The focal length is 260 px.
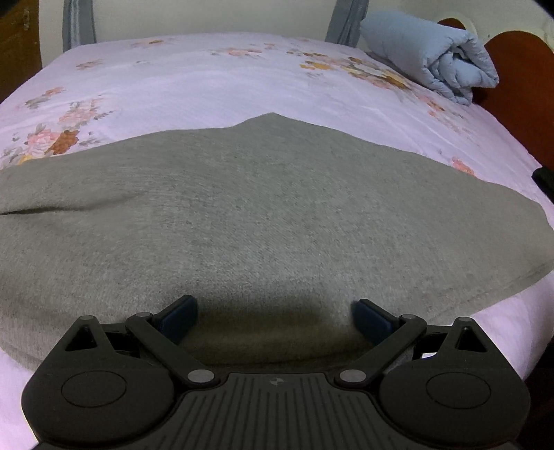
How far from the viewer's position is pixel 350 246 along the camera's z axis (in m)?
0.184

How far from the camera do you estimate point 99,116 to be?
278 millimetres

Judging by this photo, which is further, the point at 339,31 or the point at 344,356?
the point at 339,31

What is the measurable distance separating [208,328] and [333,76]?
0.578 meters

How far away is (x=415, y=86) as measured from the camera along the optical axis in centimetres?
70.6

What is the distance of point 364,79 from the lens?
0.537 metres

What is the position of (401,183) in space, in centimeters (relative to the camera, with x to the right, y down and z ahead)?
(13.6, -6.2, 25.5)

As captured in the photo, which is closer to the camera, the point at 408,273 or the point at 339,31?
the point at 408,273

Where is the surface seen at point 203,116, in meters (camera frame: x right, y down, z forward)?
(-0.092, -0.155, 0.287)

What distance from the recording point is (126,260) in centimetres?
14.2

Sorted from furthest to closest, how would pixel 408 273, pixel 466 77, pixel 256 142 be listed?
pixel 466 77, pixel 256 142, pixel 408 273

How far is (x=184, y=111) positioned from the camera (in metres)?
0.291

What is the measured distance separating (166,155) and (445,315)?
0.266m

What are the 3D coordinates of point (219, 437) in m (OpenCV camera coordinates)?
(-0.012, 0.040, 0.040)

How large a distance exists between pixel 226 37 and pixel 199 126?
0.736 m

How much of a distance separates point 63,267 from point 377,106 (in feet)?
1.696

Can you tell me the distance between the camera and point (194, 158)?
0.209 meters

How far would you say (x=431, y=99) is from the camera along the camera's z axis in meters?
0.627

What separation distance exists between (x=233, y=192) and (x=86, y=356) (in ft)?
0.512

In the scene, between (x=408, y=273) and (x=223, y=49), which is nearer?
(x=408, y=273)

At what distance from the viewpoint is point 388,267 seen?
179 mm

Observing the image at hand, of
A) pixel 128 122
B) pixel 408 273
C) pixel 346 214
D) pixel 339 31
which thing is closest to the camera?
pixel 408 273

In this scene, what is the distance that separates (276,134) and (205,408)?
0.248 meters
